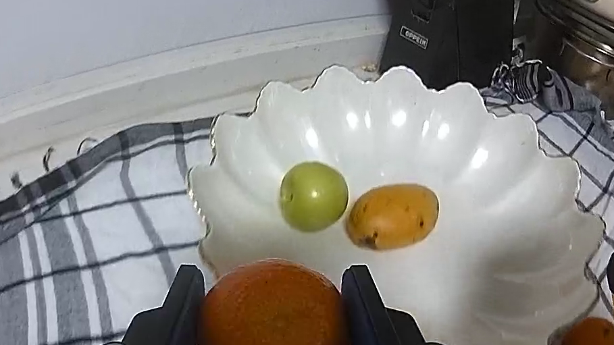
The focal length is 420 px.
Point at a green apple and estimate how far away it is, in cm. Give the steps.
Position in the image: (312, 188)
Edges: (314, 161), (314, 231)
Span in the image = 231 - 161 = 70 px
Real span ≈ 4.9 cm
Distance = focal length * real span / span in the image = 420 * 4.9 / 70 = 29.4 cm
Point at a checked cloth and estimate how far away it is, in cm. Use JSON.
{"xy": [27, 283], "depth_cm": 27.2}
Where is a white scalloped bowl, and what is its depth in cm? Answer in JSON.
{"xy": [496, 277], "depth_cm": 26.4}
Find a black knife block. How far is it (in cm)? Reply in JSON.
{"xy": [466, 36], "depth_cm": 39.8}
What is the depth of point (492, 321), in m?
0.23
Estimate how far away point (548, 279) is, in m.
0.23
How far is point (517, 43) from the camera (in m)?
0.51
